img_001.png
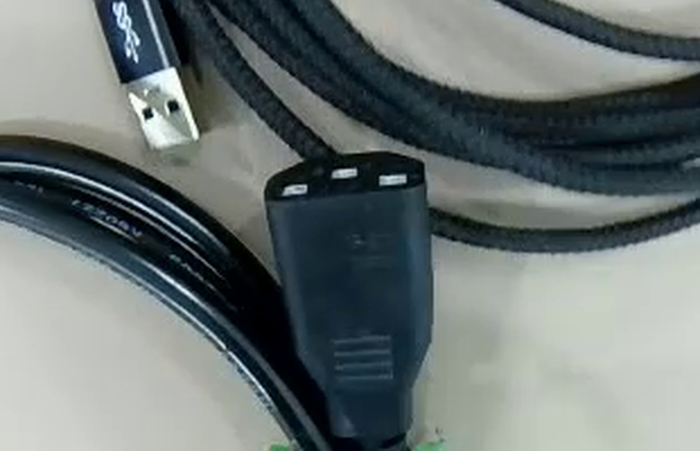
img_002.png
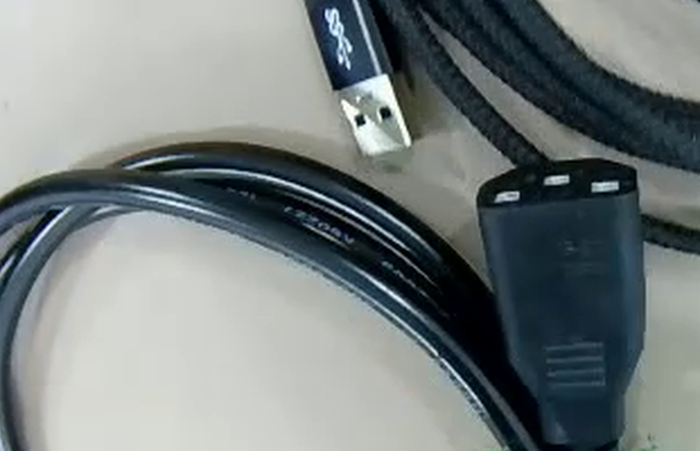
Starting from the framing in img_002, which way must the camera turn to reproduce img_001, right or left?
Right.
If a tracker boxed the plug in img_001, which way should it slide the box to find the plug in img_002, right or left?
Right.
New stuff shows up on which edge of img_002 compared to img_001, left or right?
Left.
